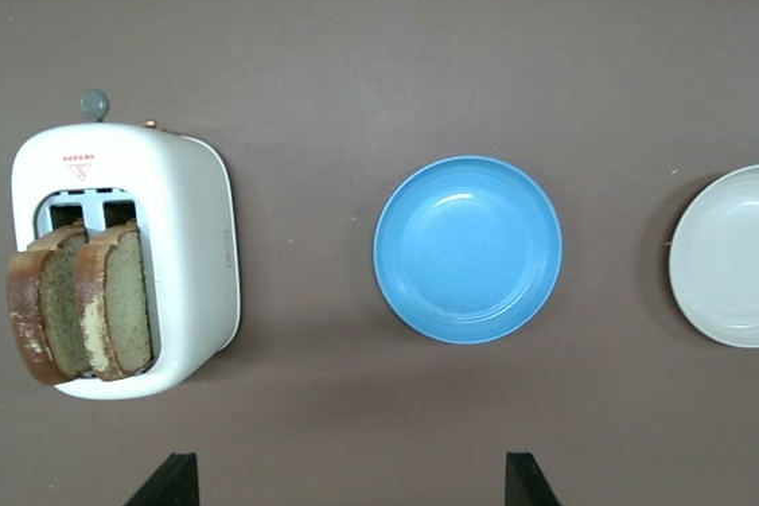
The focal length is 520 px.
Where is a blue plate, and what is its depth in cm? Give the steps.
Location: (467, 249)
Edge pixels: (373, 250), (563, 250)
Apparent span = 563 - 373 = 190 px
Physical span: about 20.1 cm
Depth = focal length * physical span / apparent span = 520 * 20.1 / 190 = 55.0 cm
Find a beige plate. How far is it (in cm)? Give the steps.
Location: (748, 255)
Edge pixels: (740, 168), (740, 346)
Apparent span = 346 - 168 = 178 px
Physical span: about 19.4 cm
Depth = focal length * physical span / apparent span = 520 * 19.4 / 178 = 56.7 cm
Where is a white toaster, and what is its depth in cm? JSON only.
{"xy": [194, 249], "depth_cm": 43.5}
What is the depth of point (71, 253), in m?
0.388
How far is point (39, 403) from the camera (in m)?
0.589
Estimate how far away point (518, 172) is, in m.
0.536
